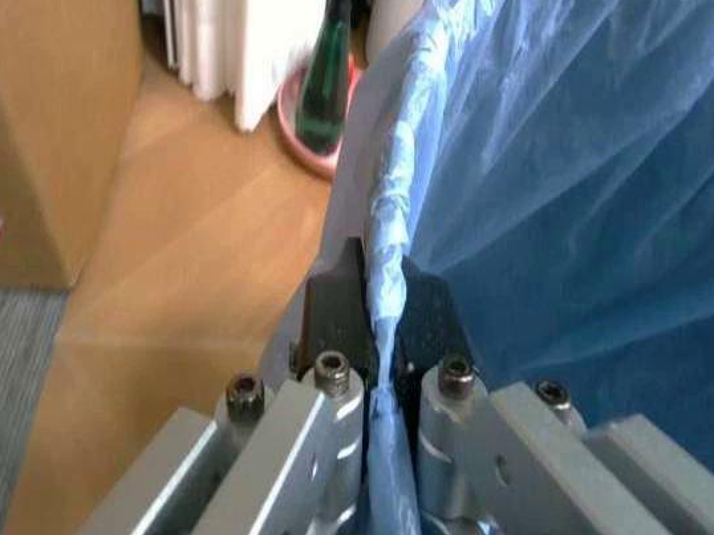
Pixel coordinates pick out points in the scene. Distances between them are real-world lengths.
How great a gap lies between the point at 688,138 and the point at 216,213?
1.672 ft

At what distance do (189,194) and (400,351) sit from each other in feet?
1.780

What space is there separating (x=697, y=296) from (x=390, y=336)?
19.2 centimetres

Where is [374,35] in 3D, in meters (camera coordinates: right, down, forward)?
(0.033, -0.326, 0.802)

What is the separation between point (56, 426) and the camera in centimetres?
40.7

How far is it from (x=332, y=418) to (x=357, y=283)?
0.034 m

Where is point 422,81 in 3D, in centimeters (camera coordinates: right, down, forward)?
(1.9, -4.0, 12.3)

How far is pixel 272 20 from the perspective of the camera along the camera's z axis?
61.6 centimetres

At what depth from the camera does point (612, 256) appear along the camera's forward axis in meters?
0.226

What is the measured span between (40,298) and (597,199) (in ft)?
1.747

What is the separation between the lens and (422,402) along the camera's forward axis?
0.091 metres

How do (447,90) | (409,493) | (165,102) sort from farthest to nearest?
(165,102) > (447,90) > (409,493)

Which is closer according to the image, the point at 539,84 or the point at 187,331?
the point at 539,84

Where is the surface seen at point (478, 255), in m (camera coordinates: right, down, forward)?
(0.065, -0.005, 0.235)

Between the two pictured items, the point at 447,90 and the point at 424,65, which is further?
the point at 447,90

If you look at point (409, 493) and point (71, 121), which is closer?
point (409, 493)

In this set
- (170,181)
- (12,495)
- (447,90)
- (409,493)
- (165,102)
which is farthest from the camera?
(165,102)

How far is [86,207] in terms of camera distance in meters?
0.478

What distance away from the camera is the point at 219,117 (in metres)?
0.662

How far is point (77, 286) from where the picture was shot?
18.80 inches

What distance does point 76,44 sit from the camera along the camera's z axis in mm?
428

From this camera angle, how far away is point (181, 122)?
638 mm

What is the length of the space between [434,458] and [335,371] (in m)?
0.025
